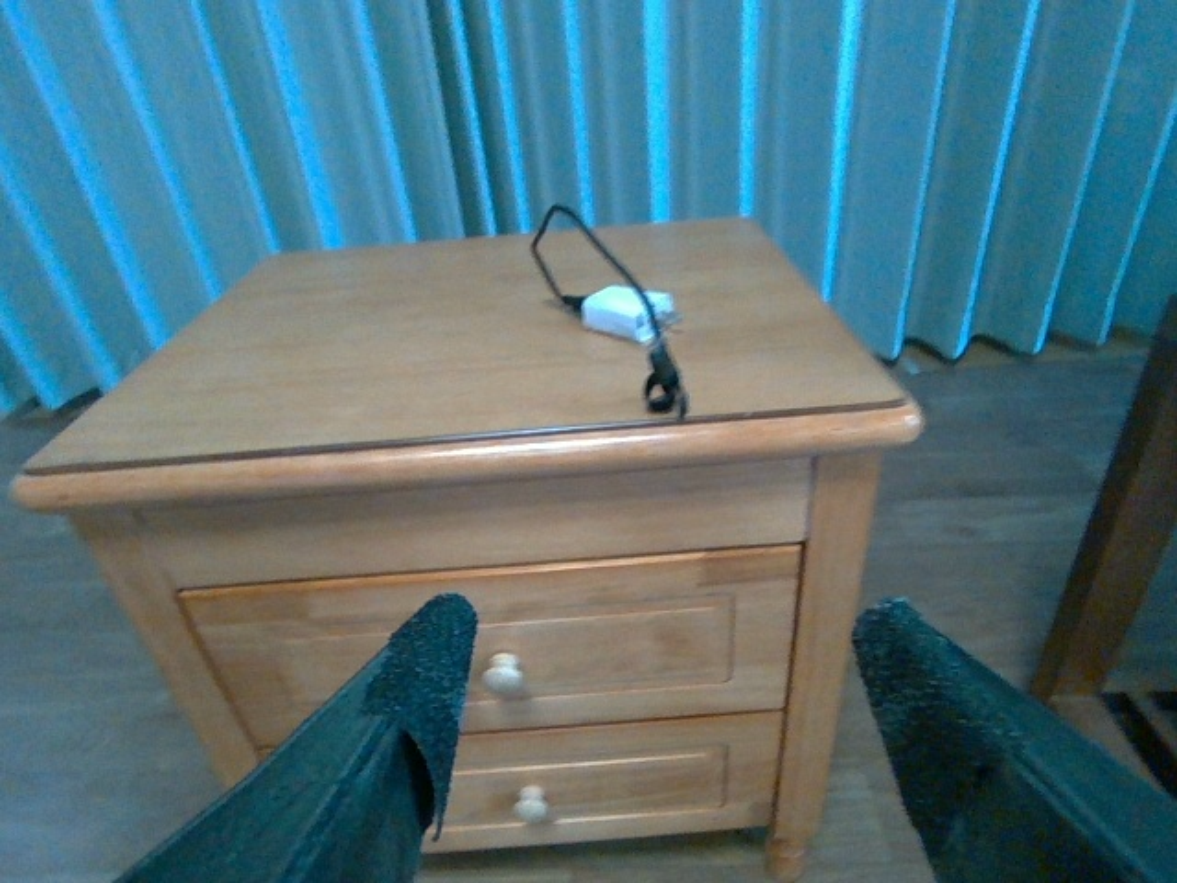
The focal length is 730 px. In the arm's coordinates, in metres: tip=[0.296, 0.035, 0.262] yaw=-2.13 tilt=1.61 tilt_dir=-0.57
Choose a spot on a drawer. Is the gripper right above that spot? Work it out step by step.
Drawer: at (607, 628)
Going straight down, the gripper lands: below the picture
Offset right in the picture ~ -0.019 m
Offset up in the picture ~ 0.270 m
Picture right, in the arm's axes = (cos(yaw), sin(yaw)) = (cos(-2.13), sin(-2.13)) = (-0.531, -0.848)
Picture up, in the arm's axes = (-sin(yaw), cos(yaw)) = (0.848, -0.531)
Move = offset right * picture right + offset up * picture up = -0.019 * (-0.531, -0.848) + 0.270 * (0.848, -0.531) = (0.239, -0.127) m
Target = tip + move = (0.296, 0.035) + (0.239, -0.127) = (0.535, -0.092) m
Length of the move = sqrt(0.239**2 + (-0.127)**2) = 0.271 m
Lined up (within 0.02 m)? 0.271 >= 0.02, so no
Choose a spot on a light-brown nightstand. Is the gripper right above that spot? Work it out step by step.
Light-brown nightstand: at (462, 352)
Going straight down, the gripper lands: below the picture
Offset right in the picture ~ -0.098 m
Offset up in the picture ~ 0.361 m
Picture right, in the arm's axes = (cos(yaw), sin(yaw)) = (cos(-2.13), sin(-2.13)) = (-0.531, -0.848)
Picture up, in the arm's axes = (-sin(yaw), cos(yaw)) = (0.848, -0.531)
Move = offset right * picture right + offset up * picture up = -0.098 * (-0.531, -0.848) + 0.361 * (0.848, -0.531) = (0.358, -0.109) m
Target = tip + move = (0.296, 0.035) + (0.358, -0.109) = (0.654, -0.074) m
Length of the move = sqrt(0.358**2 + (-0.109)**2) = 0.374 m
Lined up (within 0.02 m)? 0.374 >= 0.02, so no
